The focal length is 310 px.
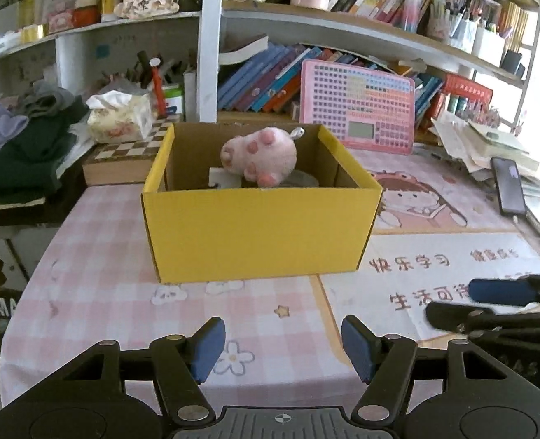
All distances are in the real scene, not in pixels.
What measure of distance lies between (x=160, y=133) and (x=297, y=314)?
1.548 feet

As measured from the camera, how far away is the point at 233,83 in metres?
0.734

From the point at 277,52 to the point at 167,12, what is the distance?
29.3 cm

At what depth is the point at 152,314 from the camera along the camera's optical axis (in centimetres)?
29.5

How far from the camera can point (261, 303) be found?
32.1 cm

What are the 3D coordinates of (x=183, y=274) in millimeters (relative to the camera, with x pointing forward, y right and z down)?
(327, -96, 59)

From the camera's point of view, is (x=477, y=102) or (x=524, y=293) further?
(x=477, y=102)

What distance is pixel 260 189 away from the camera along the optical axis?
0.925ft

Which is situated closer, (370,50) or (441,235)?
(441,235)

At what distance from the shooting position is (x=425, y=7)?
61.9 cm

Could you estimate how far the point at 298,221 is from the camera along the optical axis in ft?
1.016

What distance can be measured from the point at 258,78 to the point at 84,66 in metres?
0.557

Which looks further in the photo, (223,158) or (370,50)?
(370,50)

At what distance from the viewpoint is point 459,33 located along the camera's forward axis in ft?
1.915

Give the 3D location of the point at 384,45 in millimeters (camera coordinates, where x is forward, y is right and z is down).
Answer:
(826, 357, -571)

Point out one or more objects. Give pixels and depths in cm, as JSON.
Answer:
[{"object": "chessboard case", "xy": [127, 158], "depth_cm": 49.3}, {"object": "pink plush toy", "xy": [259, 158], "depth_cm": 40.7}, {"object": "tissue pack", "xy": [119, 117], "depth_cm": 51.0}, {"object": "dark phone", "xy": [508, 187], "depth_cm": 56.7}, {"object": "pink learning board", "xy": [358, 109], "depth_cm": 72.0}, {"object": "yellow cardboard box", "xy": [259, 232], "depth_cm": 31.0}]

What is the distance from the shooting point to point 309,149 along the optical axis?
48.9 centimetres

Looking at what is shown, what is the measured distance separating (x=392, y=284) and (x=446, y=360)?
0.305 meters
